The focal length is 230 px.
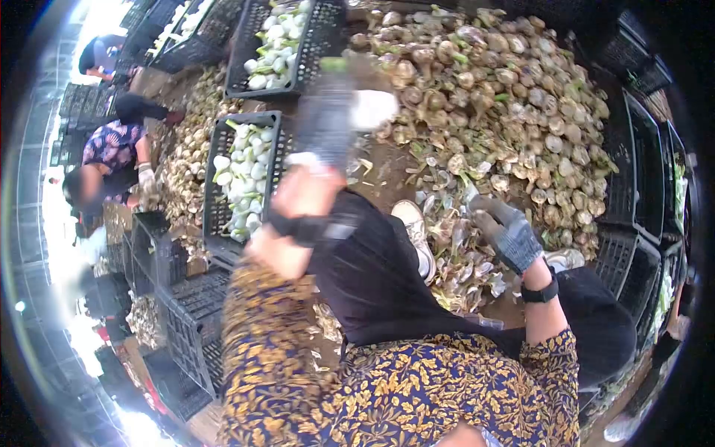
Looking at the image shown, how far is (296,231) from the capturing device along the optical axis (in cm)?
22.2

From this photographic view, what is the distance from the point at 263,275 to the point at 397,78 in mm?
606

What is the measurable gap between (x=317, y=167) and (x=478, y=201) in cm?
23.9

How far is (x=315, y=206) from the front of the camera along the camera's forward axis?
22.0cm

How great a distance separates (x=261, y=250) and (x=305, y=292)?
0.266 feet

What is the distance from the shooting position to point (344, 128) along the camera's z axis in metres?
0.189

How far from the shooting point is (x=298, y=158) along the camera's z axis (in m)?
0.191

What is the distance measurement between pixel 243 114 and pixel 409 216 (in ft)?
1.852

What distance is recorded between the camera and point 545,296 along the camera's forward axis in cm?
20.9

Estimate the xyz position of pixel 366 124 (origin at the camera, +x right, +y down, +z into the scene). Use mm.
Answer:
(11, -97, 207)

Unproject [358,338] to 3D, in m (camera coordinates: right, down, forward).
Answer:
(0.006, 0.199, 0.366)

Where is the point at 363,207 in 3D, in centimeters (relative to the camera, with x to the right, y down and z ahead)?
(1.3, -2.7, 36.4)

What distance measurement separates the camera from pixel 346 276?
0.338 m

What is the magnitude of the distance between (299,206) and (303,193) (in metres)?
0.014

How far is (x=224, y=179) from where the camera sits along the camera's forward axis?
24.96 inches

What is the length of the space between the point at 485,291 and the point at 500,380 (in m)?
0.499

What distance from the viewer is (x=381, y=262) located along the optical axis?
338 mm

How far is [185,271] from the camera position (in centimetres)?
107.8
